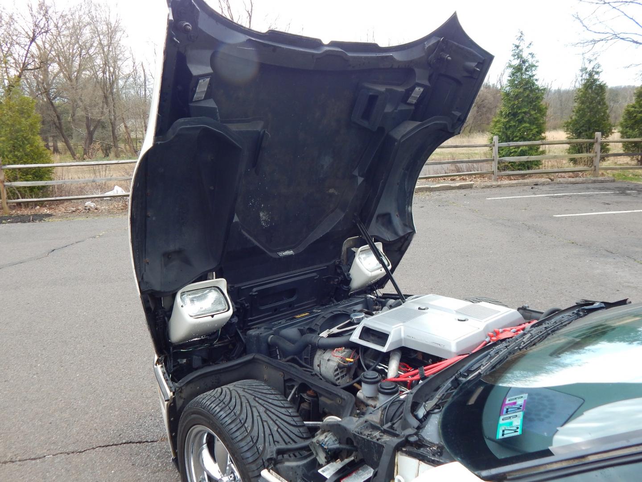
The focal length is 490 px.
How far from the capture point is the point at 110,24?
27.8 m

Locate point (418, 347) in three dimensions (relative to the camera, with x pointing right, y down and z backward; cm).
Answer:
(49, 53, -245)

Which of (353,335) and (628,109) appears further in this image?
(628,109)

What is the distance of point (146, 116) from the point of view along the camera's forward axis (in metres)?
29.5

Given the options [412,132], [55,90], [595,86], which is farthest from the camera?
[55,90]

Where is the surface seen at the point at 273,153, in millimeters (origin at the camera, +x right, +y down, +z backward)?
(-271, -495, -2760)

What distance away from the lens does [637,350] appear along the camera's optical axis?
1.60 m

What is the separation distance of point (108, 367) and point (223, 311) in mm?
2142

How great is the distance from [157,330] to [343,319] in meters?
1.14

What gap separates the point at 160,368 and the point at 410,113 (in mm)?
2134

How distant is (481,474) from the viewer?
51.2 inches

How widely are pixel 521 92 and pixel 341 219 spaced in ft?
50.3

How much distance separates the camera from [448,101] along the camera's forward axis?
305 cm

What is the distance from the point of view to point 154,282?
102 inches

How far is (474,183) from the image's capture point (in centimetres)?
1467

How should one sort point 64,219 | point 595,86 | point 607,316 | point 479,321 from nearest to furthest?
point 607,316 < point 479,321 < point 64,219 < point 595,86

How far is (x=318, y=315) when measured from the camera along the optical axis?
10.3 feet

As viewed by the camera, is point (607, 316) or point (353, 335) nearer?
point (607, 316)

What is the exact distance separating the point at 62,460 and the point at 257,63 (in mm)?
2650

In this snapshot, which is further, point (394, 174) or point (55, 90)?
point (55, 90)

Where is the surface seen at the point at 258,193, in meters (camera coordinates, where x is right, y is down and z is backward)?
(-0.36, -0.28, -2.84)

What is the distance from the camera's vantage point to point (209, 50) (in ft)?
7.06

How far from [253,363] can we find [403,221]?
5.23 feet
